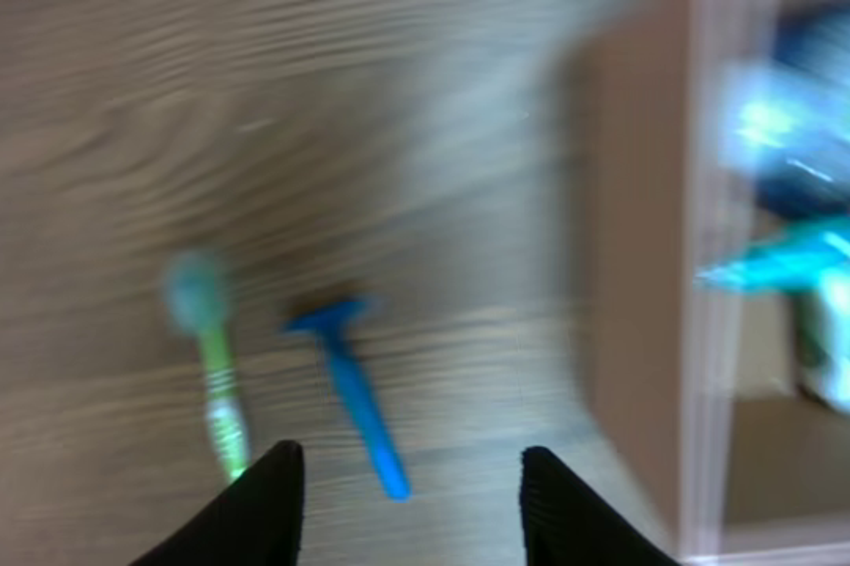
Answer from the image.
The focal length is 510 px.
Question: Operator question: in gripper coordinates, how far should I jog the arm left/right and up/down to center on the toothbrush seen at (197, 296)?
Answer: 101 millimeters left, 34 millimeters down

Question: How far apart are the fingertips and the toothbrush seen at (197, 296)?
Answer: 172 millimeters

